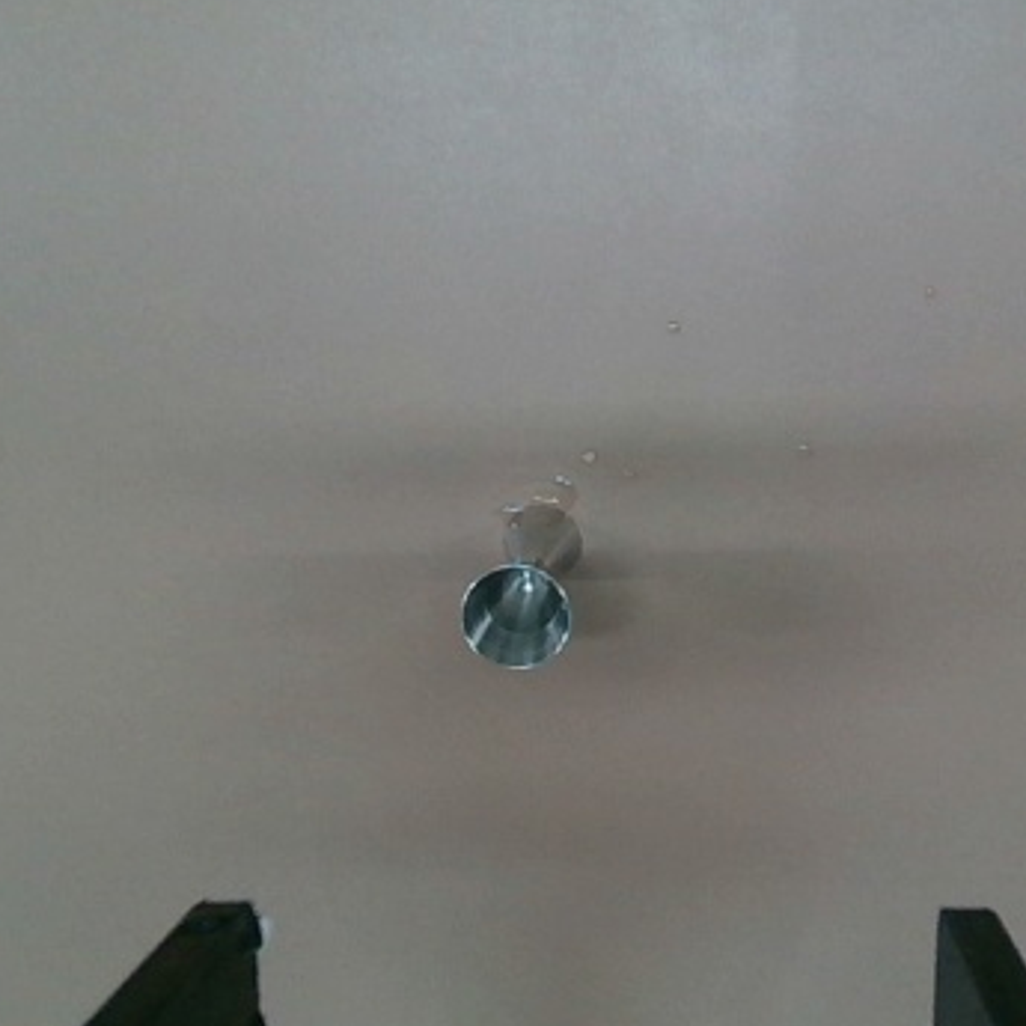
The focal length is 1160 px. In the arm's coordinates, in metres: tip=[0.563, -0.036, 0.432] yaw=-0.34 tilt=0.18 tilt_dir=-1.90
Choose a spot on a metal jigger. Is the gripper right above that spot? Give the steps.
Metal jigger: at (518, 611)
Where the gripper would land: (652, 382)
Offset right in the picture ≈ -0.060 m
Offset up in the picture ≈ -0.088 m
Picture right, in the arm's axes = (cos(yaw), sin(yaw)) = (cos(-0.34), sin(-0.34)) = (0.943, -0.333)
Picture up, in the arm's axes = (-sin(yaw), cos(yaw)) = (0.333, 0.943)
Move = offset right * picture right + offset up * picture up = -0.060 * (0.943, -0.333) + (-0.088) * (0.333, 0.943) = (-0.086, -0.063) m
Goal = tip + move = (0.563, -0.036) + (-0.086, -0.063) = (0.477, -0.099) m
Distance to move = sqrt((-0.086)^2 + (-0.063)^2) = 0.107 m
Lined up (within 0.02 m)? 0.107 >= 0.02, so no
